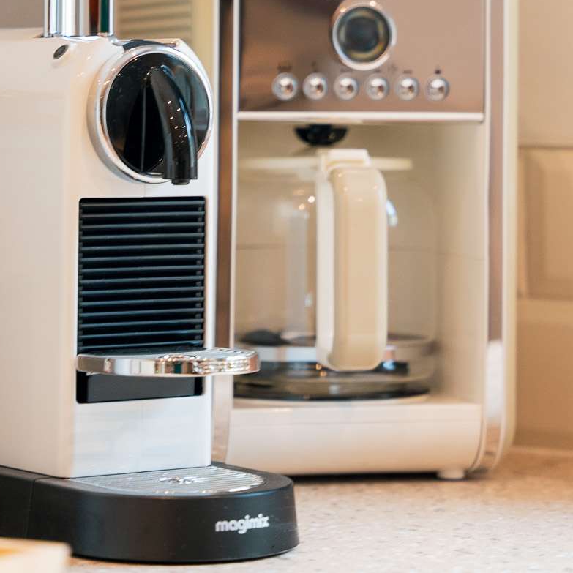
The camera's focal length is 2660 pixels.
- How far does the camera sit from the chrome drip tray at x=175, y=482? I need it in m.
- The chrome drip tray at x=175, y=482 sits about 1.4 m away.
- Which would the camera see as farther away: the spot at pixel x=279, y=290 or the spot at pixel x=118, y=144?
- the spot at pixel x=279, y=290
- For this image, determine the depth of the coffee carafe. I need it in m.
- Depth: 1.5 m.
